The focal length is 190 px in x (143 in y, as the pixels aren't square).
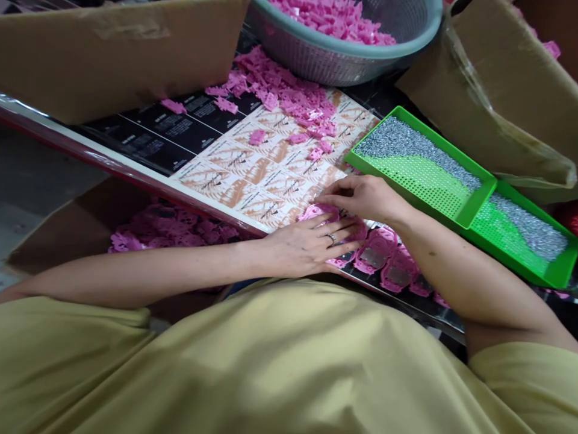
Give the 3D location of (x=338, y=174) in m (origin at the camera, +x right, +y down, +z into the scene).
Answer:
(0.077, -0.087, 0.288)

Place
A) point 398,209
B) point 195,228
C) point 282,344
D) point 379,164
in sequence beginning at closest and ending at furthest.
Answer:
point 282,344
point 398,209
point 379,164
point 195,228

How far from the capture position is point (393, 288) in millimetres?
267

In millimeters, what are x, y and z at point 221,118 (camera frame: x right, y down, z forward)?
(-91, -179, 277)

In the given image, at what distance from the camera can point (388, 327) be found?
18.4cm

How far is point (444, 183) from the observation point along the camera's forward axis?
0.996ft

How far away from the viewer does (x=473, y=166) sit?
29.3 centimetres

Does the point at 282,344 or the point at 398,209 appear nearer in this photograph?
the point at 282,344

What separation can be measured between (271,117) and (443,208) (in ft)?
1.109

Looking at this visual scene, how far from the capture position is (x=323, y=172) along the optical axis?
28.5cm

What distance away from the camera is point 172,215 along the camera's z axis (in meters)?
0.644

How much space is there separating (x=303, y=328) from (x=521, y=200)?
1.553 ft

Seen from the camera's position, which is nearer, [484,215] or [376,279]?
[376,279]

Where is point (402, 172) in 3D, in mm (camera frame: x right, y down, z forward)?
(189, -98, 294)

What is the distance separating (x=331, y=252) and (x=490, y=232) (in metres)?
0.320

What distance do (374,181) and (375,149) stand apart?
0.397 feet

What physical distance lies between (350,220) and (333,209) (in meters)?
0.031

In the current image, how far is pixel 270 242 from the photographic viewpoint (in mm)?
221

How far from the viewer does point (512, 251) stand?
0.310 meters

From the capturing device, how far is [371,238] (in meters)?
0.273

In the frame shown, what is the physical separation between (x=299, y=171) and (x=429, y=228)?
193 mm

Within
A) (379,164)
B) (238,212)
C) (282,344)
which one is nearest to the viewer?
(282,344)

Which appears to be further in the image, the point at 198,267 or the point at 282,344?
the point at 198,267
